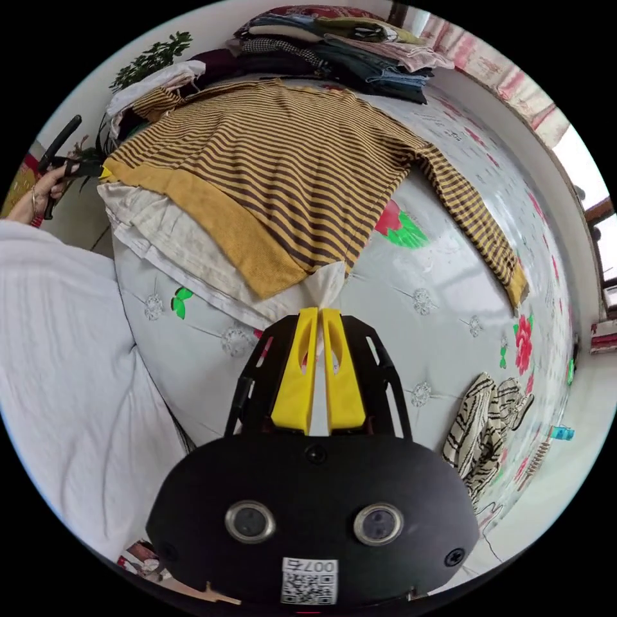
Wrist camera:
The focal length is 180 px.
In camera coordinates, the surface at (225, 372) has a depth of 9.7 in.
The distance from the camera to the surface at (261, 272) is 9.7 in.
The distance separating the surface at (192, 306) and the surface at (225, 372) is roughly 4.5 in.
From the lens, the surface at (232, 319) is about 10.0 in away.
